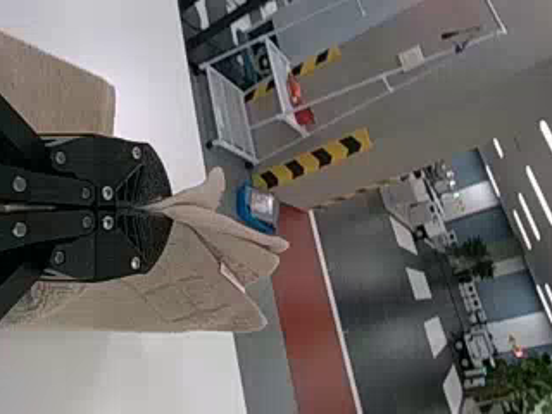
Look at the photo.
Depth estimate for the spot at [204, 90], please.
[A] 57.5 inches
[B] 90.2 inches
B
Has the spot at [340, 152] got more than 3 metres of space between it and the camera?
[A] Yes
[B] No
B
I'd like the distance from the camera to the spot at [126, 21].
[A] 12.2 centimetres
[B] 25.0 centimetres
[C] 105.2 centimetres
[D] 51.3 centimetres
D
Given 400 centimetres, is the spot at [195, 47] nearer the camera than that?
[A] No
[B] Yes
B
